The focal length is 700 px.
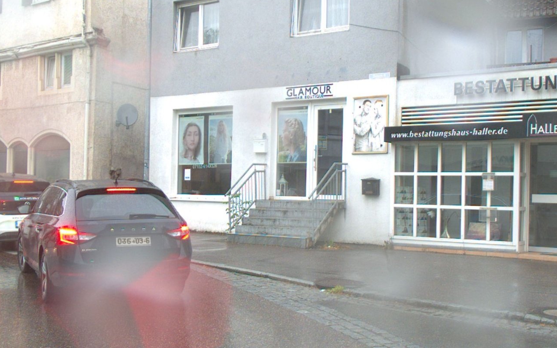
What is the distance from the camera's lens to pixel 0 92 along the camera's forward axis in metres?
24.7

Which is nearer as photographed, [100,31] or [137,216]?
[137,216]

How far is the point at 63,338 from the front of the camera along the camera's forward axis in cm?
763

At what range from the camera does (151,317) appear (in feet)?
26.1

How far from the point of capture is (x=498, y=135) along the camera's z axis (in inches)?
551

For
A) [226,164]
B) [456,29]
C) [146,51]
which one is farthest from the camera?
[146,51]

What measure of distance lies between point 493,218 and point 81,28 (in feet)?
45.6

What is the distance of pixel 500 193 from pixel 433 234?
244 centimetres

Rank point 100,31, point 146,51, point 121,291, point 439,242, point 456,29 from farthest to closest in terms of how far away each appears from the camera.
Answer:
point 146,51, point 100,31, point 456,29, point 439,242, point 121,291

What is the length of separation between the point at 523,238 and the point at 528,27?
39.4 feet

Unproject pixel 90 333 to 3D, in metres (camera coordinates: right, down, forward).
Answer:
(-2.11, 1.70, 7.76)

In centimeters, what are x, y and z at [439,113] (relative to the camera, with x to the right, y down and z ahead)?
(368, -132, 1612)

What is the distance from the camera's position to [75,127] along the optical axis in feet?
72.6

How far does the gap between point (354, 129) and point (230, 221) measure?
4.24m

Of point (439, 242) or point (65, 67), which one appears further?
point (65, 67)

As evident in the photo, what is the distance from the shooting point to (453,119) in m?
15.3

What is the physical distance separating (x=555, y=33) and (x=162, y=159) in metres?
13.6

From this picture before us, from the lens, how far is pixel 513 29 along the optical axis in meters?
24.1

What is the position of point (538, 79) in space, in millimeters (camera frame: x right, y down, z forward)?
(5226, -1811, 14256)

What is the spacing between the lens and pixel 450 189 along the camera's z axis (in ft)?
51.0

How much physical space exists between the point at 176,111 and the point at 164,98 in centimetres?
57

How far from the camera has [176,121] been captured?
1965 centimetres

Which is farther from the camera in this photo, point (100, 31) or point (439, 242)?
point (100, 31)
